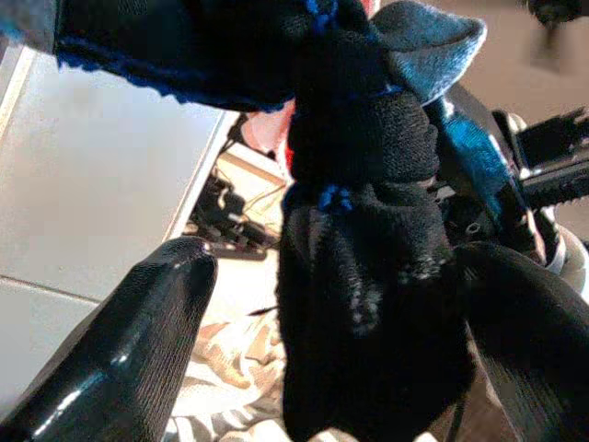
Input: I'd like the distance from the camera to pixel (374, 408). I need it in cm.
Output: 8.2 cm.
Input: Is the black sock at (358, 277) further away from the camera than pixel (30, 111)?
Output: No.
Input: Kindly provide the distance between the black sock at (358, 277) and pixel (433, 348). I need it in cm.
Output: 2.3 cm.
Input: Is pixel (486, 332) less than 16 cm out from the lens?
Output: Yes.
